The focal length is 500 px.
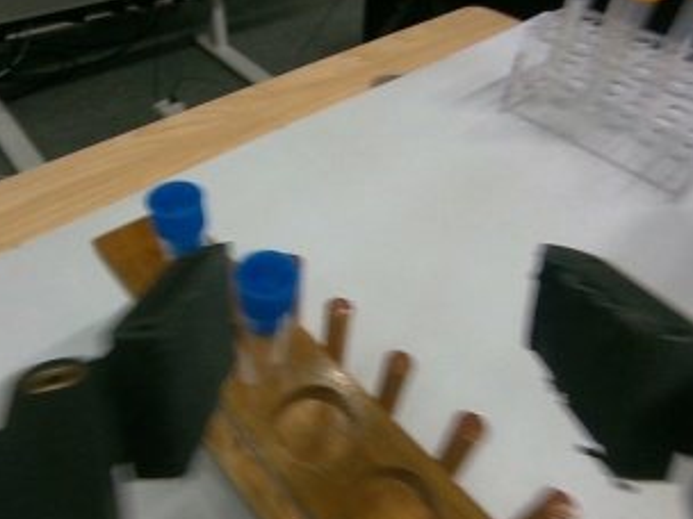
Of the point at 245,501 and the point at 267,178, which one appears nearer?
the point at 245,501

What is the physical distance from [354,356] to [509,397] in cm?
7.8

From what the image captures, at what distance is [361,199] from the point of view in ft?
1.09

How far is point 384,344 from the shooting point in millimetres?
256

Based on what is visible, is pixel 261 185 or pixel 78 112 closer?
pixel 261 185

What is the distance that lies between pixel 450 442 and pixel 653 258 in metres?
0.24

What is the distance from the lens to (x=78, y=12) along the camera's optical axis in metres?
1.78

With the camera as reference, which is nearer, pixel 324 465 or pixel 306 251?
pixel 324 465

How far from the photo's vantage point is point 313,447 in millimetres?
131

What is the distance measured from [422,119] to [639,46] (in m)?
0.17

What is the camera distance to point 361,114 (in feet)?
1.33

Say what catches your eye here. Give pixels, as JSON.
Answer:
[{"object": "clear rack", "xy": [641, 96]}]

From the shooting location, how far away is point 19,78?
155.3 cm

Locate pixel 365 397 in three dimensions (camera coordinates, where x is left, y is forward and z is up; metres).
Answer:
(-0.006, 0.143, -0.040)

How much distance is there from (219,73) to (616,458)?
1.78 metres

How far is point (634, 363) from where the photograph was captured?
0.07 m

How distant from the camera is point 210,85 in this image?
1604mm

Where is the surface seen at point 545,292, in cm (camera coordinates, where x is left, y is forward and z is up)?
(-3.7, 9.2, -0.6)
